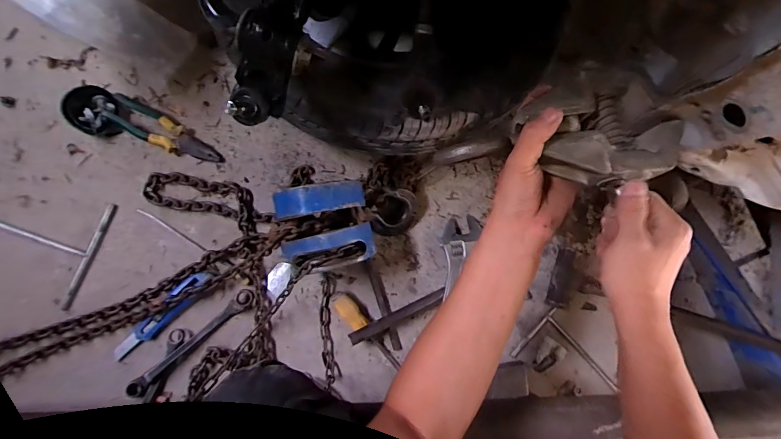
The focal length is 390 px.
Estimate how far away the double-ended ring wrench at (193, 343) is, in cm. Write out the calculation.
Opposite edges: (128, 396), (252, 292)
Actual size parallel to the image plane ≈ 26.6 cm
Apparent size = √((252 - 128)² + (396 - 292)²) = 162 px
Distance = focal length · actual size / apparent size = 390 · 26.6 / 162 = 64.0 cm
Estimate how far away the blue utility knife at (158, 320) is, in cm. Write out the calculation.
Opposite edges: (113, 356), (211, 272)
Actual size parallel to the image plane ≈ 21.2 cm
Apparent size = √((211 - 113)² + (356 - 272)²) = 129 px
Distance = focal length · actual size / apparent size = 390 · 21.2 / 129 = 64.1 cm
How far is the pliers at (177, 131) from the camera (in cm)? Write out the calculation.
Opposite edges: (105, 105), (219, 162)
Actual size parallel to the image plane ≈ 21.7 cm
Apparent size = √((219 - 105)² + (162 - 105)²) = 127 px
Distance = focal length · actual size / apparent size = 390 · 21.7 / 127 = 66.6 cm
